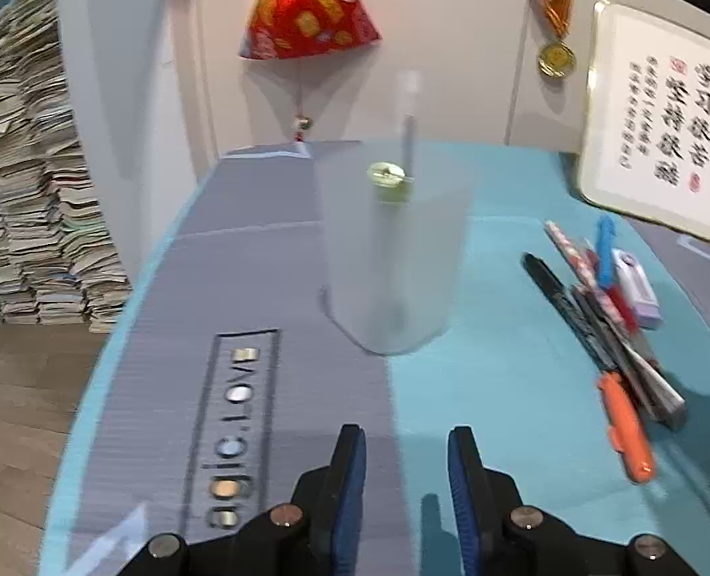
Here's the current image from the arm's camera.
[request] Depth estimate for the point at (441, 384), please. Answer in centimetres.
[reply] 20.4
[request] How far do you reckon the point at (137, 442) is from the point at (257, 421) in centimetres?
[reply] 6.8
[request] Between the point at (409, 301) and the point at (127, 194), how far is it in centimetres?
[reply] 68.7
